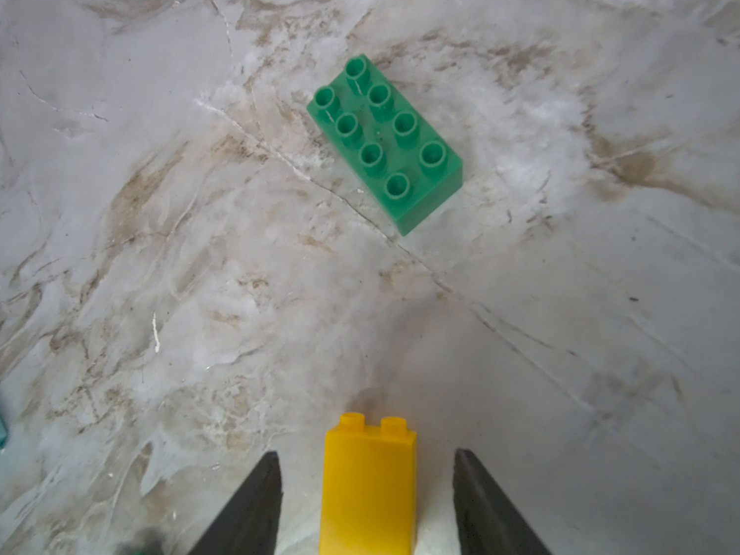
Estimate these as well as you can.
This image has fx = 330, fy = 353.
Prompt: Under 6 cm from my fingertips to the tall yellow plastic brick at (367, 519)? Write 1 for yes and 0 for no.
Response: 1

